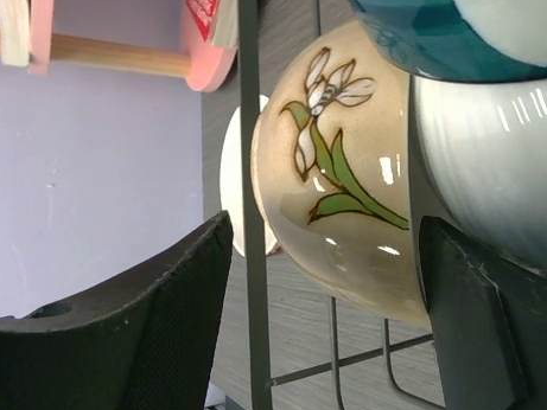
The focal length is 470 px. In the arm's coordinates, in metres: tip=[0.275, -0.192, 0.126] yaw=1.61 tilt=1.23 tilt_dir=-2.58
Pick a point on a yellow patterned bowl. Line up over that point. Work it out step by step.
Yellow patterned bowl: pixel (330, 147)
Going straight down, the gripper lands at: (330, 227)
Offset right in the picture ≈ 0.018 m
Offset up in the picture ≈ 0.023 m
Picture right, in the arm's axes = (cos(yaw), sin(yaw)) = (cos(1.61), sin(1.61)) = (-0.039, 0.999)
Picture up, in the arm's axes = (-sin(yaw), cos(yaw)) = (-0.999, -0.039)
Move = offset right × picture right + offset up × picture up = 0.018 × (-0.039, 0.999) + 0.023 × (-0.999, -0.039) = (-0.024, 0.017) m
Target = tip + move = (0.275, -0.192) + (-0.024, 0.017) = (0.251, -0.175) m
Length of the move = √((-0.024)² + 0.017²) = 0.029 m
Already lined up (within 0.02 m)? 0.029 ≥ 0.02, so no
